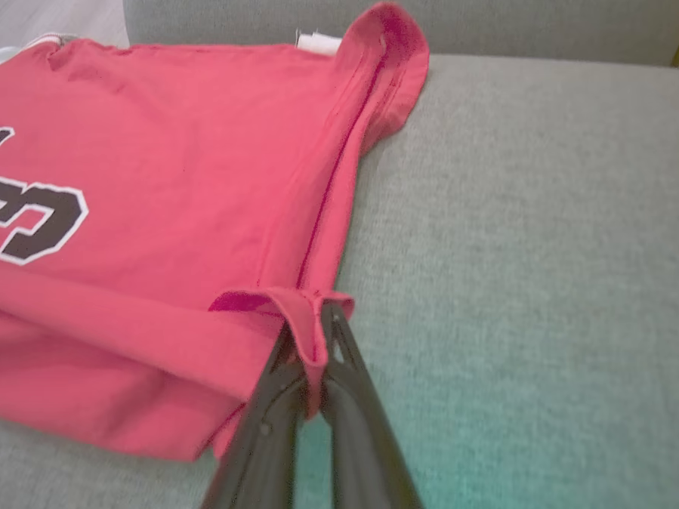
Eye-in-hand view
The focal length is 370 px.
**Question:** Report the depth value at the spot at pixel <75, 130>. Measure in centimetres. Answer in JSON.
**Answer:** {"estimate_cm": 19.7}

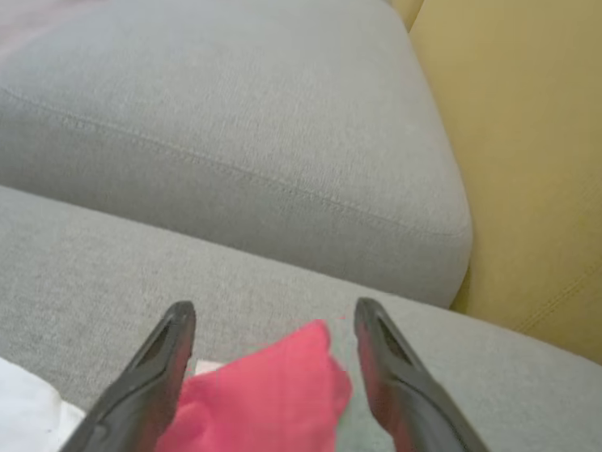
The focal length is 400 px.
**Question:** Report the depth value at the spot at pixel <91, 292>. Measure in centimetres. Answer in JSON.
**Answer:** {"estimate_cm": 18.3}

